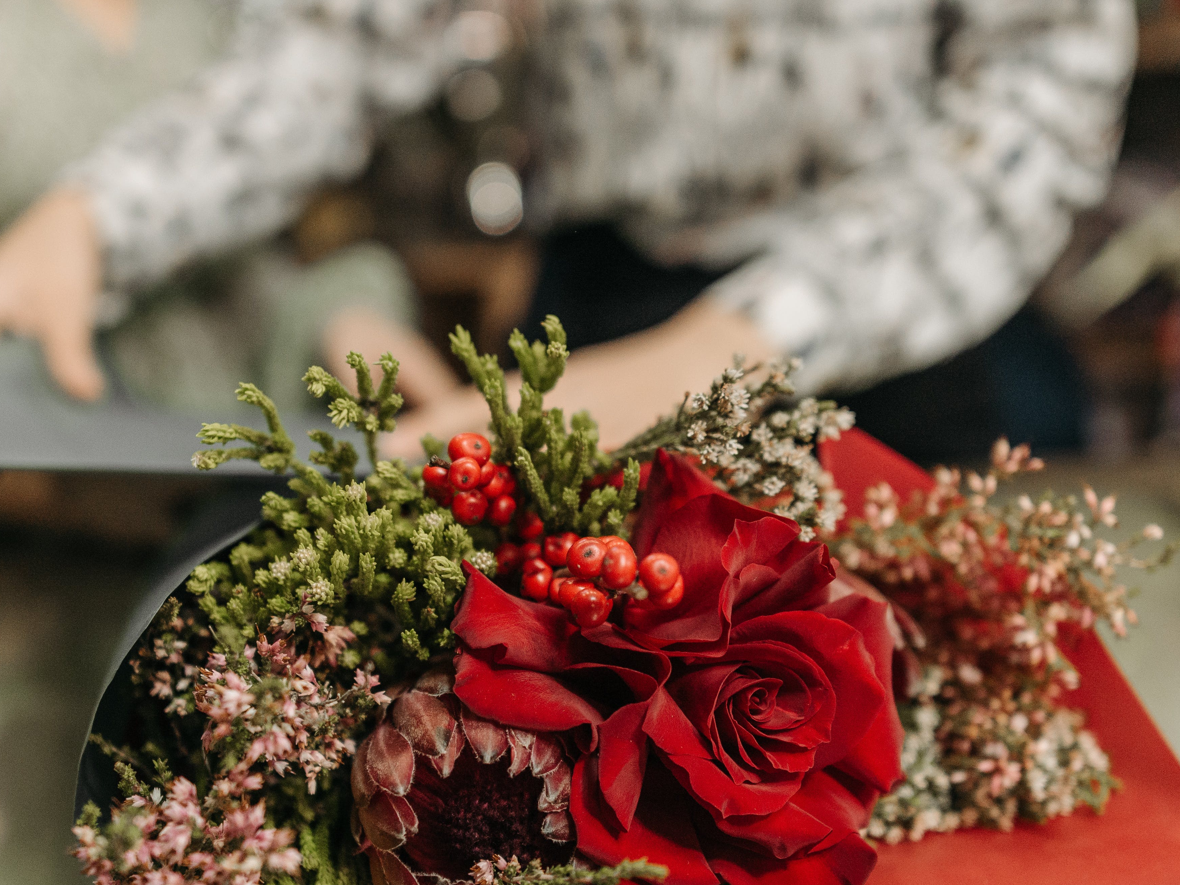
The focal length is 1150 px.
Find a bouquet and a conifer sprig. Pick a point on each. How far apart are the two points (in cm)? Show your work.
Bouquet: pixel (583, 683), depth ≈ 28.5 cm
Conifer sprig: pixel (548, 437), depth ≈ 30.5 cm
Offset across the image ≈ 6.2 cm
Depth offset = 30.5 − 28.5 = 2.0 cm
Total distance = √(offset across the image² + depth offset²) = √(6.2² + 2.0²) = 6.5 cm
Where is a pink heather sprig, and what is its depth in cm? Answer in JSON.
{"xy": [995, 642], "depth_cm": 34.0}
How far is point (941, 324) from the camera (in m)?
0.45
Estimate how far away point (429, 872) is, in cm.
26.7
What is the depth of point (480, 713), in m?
0.27
